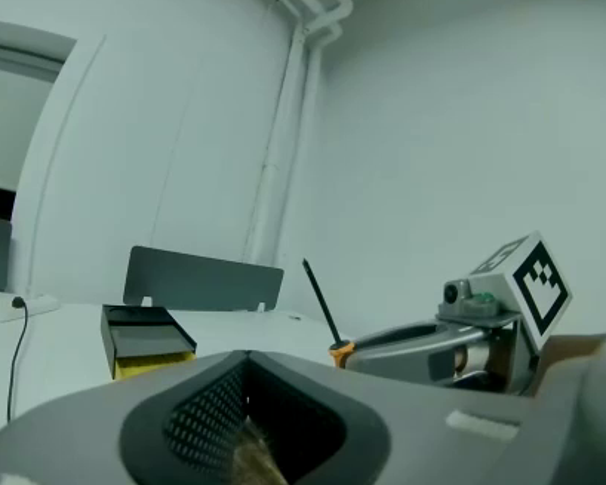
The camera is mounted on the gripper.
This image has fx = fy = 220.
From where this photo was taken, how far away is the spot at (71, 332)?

about 0.369 m

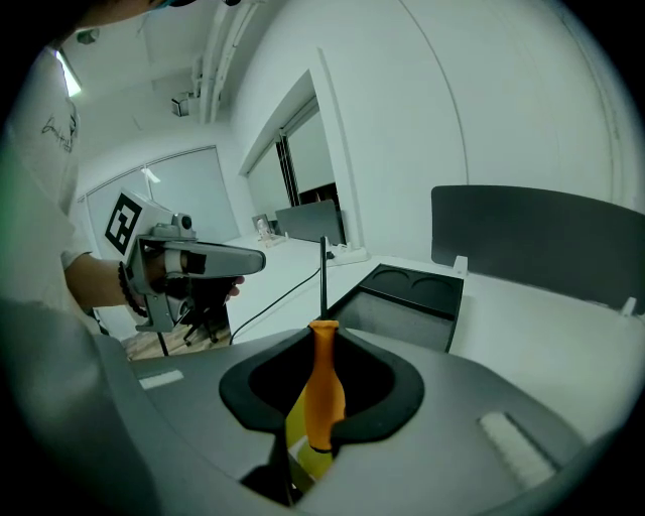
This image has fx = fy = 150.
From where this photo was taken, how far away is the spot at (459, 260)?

about 0.354 m

